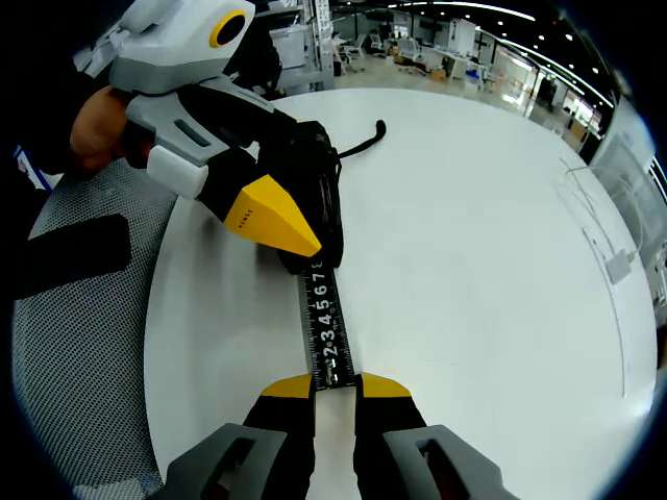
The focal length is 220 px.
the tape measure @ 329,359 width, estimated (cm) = 2.2
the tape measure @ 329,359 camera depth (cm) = 11.1
